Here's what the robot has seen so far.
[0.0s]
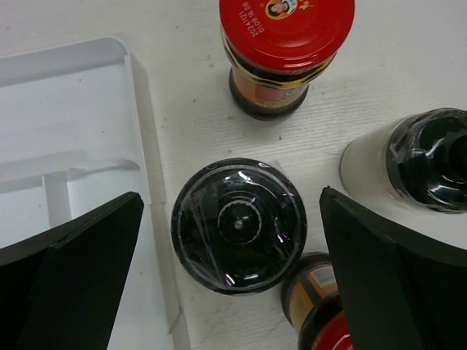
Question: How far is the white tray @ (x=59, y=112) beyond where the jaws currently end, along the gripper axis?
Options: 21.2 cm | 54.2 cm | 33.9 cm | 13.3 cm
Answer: 13.3 cm

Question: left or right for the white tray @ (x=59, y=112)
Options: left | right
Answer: left

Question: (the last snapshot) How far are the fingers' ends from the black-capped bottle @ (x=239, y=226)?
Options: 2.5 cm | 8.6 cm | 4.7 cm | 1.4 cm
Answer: 1.4 cm

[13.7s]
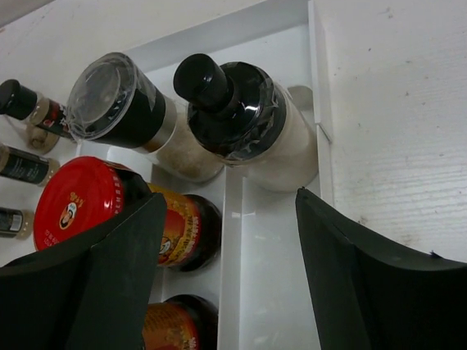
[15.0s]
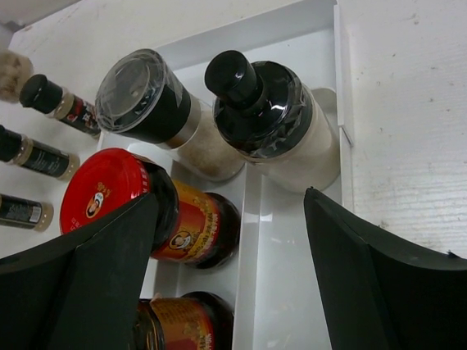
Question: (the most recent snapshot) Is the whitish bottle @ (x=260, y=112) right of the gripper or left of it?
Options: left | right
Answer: right

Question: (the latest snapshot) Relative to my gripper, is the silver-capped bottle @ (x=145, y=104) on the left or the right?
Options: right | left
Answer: left

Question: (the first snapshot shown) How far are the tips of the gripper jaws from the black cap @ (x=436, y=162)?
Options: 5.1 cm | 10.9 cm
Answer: 10.9 cm

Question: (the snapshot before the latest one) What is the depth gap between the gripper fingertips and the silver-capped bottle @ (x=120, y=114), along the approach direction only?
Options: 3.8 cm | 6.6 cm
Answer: 6.6 cm

